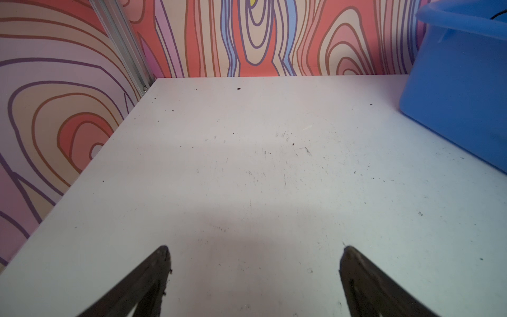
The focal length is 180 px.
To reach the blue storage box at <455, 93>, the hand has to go right.
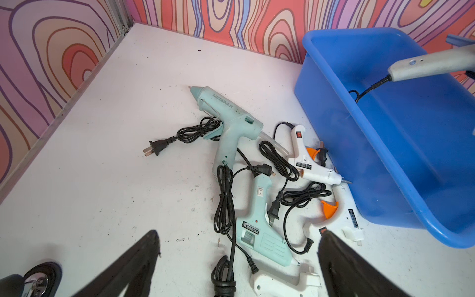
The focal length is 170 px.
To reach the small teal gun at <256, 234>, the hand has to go right.
